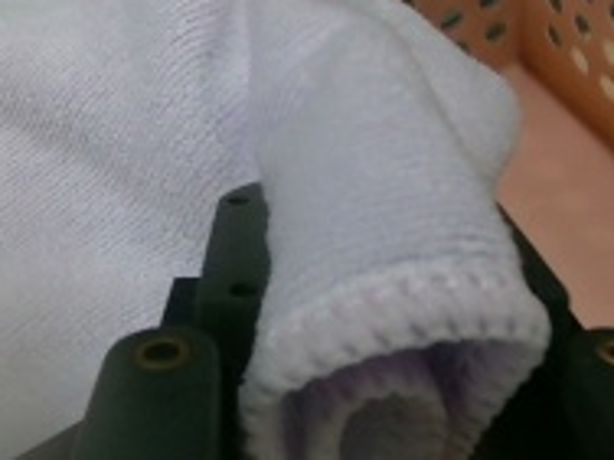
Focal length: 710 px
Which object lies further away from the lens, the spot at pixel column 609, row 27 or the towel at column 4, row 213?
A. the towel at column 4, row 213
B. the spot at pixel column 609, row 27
B
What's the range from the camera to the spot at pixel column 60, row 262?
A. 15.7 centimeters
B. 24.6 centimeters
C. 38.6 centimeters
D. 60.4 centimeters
A
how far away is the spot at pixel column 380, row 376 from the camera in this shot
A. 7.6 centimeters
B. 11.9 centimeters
A
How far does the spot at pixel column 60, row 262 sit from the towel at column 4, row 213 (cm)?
1.8 centimeters.
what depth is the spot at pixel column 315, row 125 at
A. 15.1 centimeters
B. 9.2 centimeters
B
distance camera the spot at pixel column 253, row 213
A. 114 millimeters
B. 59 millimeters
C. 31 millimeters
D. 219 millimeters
A
